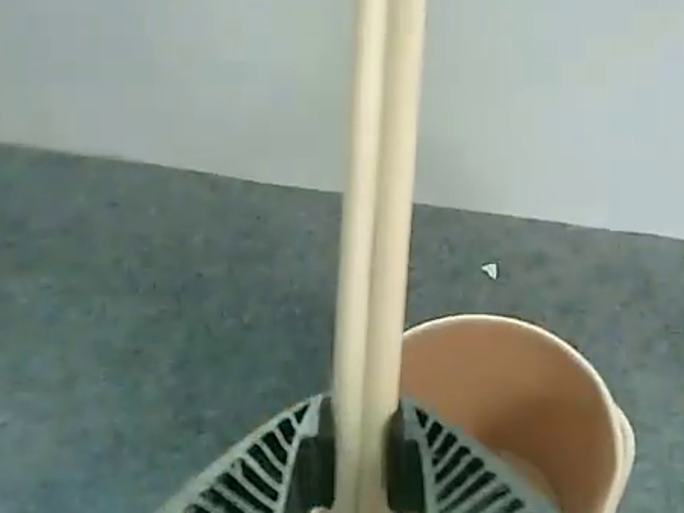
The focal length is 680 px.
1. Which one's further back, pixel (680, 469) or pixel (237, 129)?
Pixel (237, 129)
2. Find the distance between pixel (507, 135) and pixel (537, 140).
~18 millimetres
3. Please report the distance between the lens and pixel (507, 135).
~408 millimetres
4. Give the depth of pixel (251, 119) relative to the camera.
~483 millimetres
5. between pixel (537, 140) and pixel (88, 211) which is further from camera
Pixel (88, 211)
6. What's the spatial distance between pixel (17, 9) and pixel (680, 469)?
~500 millimetres
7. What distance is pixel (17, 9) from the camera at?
~491 millimetres
